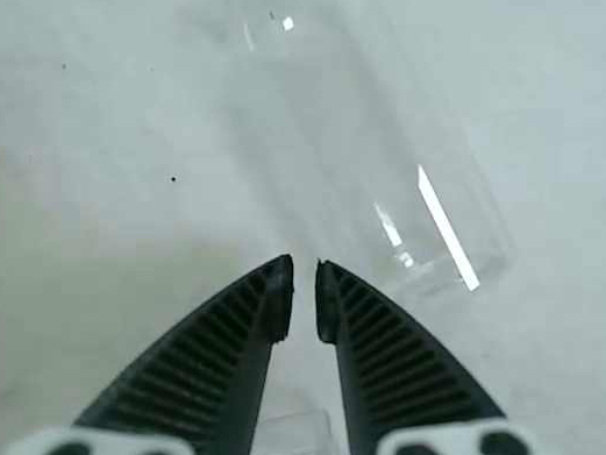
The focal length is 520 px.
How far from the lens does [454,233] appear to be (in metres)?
0.160

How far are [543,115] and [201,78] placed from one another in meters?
0.104

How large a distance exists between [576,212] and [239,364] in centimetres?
11.9

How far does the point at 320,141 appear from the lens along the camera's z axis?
158 millimetres

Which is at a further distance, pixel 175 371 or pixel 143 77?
pixel 143 77

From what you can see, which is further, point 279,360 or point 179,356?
point 279,360

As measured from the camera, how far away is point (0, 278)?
0.162 metres

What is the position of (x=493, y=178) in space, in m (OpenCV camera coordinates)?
(0.059, -0.015, 0.159)

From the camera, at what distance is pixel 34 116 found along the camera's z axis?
0.521ft

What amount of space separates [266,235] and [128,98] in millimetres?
57

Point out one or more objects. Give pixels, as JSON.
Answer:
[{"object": "clear bottle", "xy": [369, 139]}]

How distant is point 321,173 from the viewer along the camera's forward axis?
15.9 centimetres

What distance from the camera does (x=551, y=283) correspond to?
0.160 metres

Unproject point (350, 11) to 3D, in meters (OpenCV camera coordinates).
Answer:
(0.014, -0.065, 0.156)

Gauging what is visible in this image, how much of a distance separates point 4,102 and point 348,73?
10.1 cm

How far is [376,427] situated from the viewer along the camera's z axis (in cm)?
8.6

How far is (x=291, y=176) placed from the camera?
0.159 metres
